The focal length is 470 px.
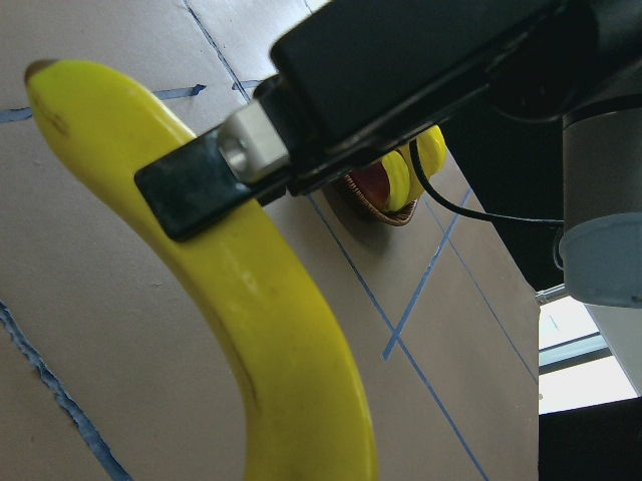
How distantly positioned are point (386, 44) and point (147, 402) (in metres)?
0.305

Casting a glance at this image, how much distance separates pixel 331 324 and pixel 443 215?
933mm

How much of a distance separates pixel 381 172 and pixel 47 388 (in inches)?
19.63

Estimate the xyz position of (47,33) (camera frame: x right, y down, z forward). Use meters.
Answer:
(-0.239, -0.183, 0.404)

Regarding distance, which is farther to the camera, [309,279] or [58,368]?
[58,368]

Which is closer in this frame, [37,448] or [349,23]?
[349,23]

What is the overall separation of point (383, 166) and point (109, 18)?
382 mm

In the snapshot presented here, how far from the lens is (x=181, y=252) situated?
5.00 inches

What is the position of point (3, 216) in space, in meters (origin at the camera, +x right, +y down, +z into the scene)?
(-0.213, -0.018, 0.311)

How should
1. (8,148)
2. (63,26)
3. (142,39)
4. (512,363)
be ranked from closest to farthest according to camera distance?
(8,148) → (63,26) → (142,39) → (512,363)

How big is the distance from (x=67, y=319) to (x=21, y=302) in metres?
0.030

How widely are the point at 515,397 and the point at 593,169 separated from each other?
2.403ft

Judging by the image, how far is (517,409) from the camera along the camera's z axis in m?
0.871

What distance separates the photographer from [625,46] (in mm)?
125

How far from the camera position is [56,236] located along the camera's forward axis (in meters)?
0.334

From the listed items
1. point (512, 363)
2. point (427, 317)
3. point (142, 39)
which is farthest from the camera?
point (512, 363)

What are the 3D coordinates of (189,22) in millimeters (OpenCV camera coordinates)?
(-165, -275, 581)

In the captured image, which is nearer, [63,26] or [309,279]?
[309,279]

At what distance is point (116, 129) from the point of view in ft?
0.433

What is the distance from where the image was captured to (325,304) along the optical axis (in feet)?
0.441

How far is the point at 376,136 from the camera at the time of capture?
13.1 cm

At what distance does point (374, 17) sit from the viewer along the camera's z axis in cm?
11.5

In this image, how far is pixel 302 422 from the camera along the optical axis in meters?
0.125
